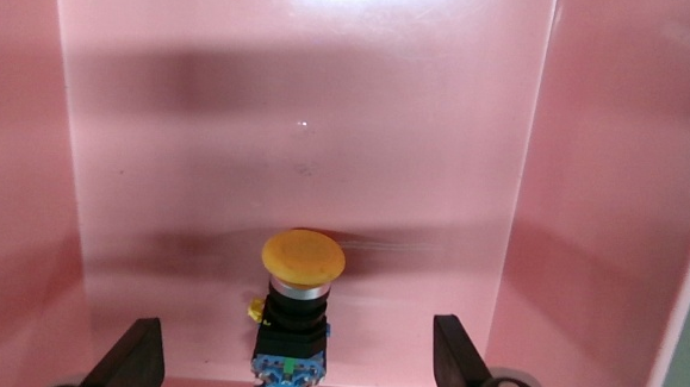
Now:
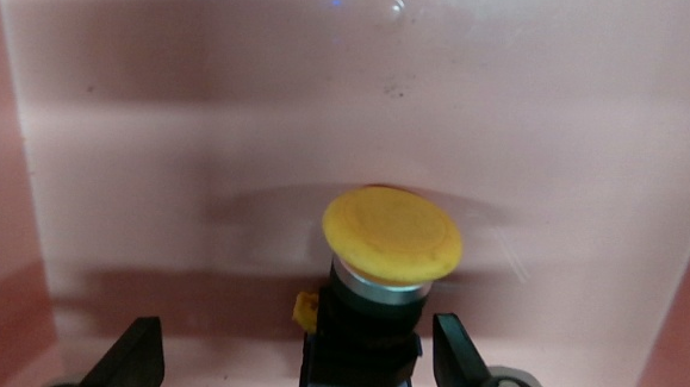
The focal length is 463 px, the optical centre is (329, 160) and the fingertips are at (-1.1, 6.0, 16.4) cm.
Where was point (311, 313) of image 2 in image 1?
[259, 311]
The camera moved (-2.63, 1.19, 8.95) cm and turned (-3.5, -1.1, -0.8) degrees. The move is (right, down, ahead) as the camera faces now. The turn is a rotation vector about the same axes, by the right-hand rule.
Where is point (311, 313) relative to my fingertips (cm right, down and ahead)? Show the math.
Match in image 1: (259, 311)
Lens distortion: small
With the camera's turn undone = (259, 311) rotated by (3.5, 1.1, 0.8) degrees = (267, 279)
Shift in x = 267 - 311 = -44 px
Pixels from centre = 267 - 329 = -62 px
Depth = (focal length * move right - pixels from centre * move ahead) / shift = (463 * (-2.63) - (-62) * 8.95) / (-44) = (-1217.69 - (-554.9)) / (-44) = -662.79 / (-44) = 15.1 cm
Right of the camera = (x - centre x) * depth / focal length = (311 - 329) * 15.1 / 463 = -0.6 cm
Down from the camera = (y - centre y) * depth / focal length = (313 - 160) * 15.1 / 463 = 5.0 cm
Offset = (right, down, depth) - fingertips = (-0.6, 5.0, 15.1) - (-1.1, 6.0, 16.4) = (0.5, -1.0, -1.3) cm
Is that point where the fingertips would close? maybe
